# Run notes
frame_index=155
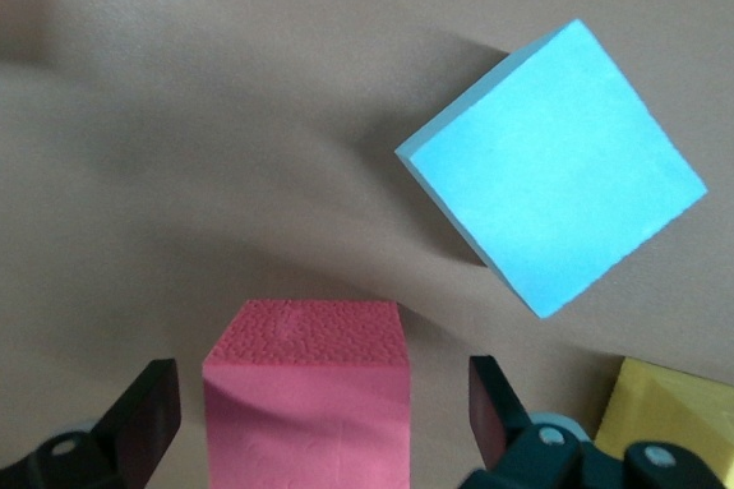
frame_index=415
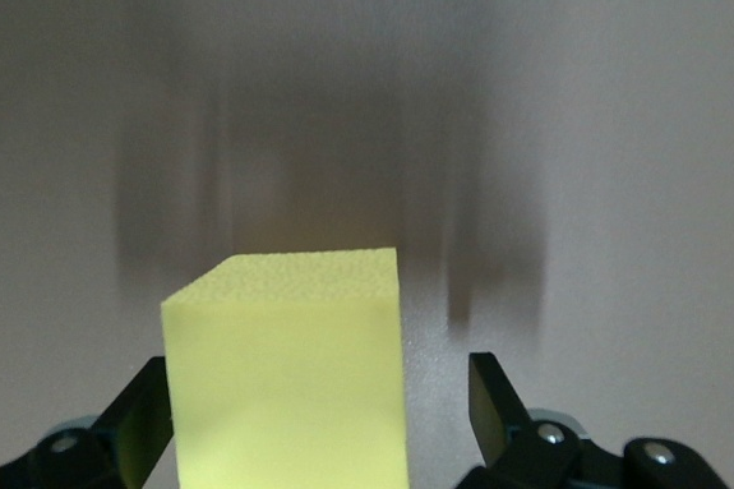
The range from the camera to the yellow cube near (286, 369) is 12 cm.
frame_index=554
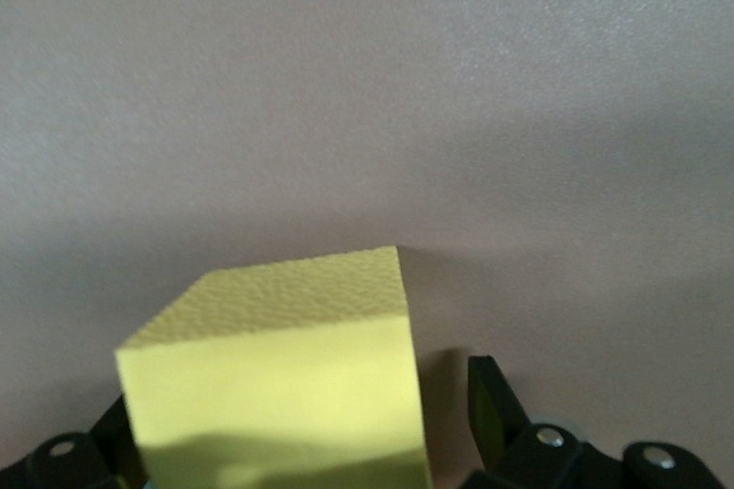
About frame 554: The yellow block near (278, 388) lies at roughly 10 cm from the camera.
